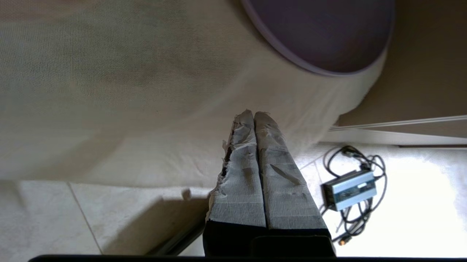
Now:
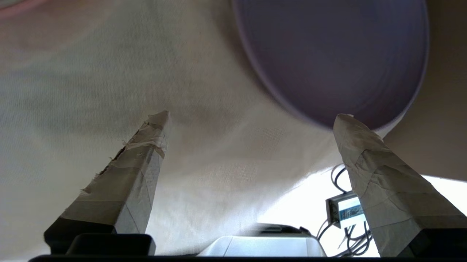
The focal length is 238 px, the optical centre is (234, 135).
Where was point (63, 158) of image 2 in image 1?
[92, 105]
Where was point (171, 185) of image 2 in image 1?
[182, 140]
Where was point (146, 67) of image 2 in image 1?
[160, 24]
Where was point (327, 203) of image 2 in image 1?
[322, 188]
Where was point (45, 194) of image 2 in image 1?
[75, 142]
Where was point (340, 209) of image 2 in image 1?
[334, 193]
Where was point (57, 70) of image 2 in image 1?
[89, 23]
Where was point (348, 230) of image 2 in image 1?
[344, 213]
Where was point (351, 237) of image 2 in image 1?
[348, 220]
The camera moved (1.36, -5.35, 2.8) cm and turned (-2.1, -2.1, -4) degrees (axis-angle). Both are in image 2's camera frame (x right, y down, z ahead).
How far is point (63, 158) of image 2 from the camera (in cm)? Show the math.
In image 1: (92, 105)
Lens distortion: small
With the camera's turn undone = (92, 105) rotated by (2.1, 2.1, 4) degrees = (105, 87)
Disparity in y = 87 - 158 = -71 px
Pixels from centre = 87 - 135 = -48 px
Depth = (focal length * move down - pixels from centre * move ahead) / disparity = (238 * (-5.35) - (-48) * 2.8) / (-71) = (-1273.3 - (-134.4)) / (-71) = -1138.9 / (-71) = 16.0 cm
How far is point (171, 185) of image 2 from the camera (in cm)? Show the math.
In image 1: (182, 140)
Lens distortion: small
With the camera's turn undone = (182, 140) rotated by (2.1, 2.1, 4) degrees = (191, 128)
Disparity in y = 128 - 185 = -57 px
Pixels from centre = 128 - 135 = -7 px
Depth = (focal length * move down - pixels from centre * move ahead) / disparity = (238 * (-5.35) - (-7) * 2.8) / (-57) = (-1273.3 - (-19.6)) / (-57) = -1253.7 / (-57) = 22.0 cm
